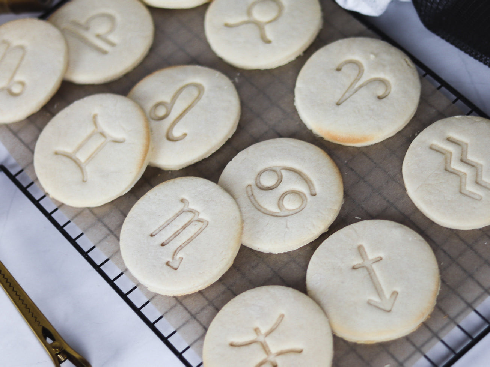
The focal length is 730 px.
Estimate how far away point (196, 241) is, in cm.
36.2
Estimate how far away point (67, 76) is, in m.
0.415
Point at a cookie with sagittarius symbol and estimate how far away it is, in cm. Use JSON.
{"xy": [374, 280], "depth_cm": 35.4}
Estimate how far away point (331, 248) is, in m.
0.362
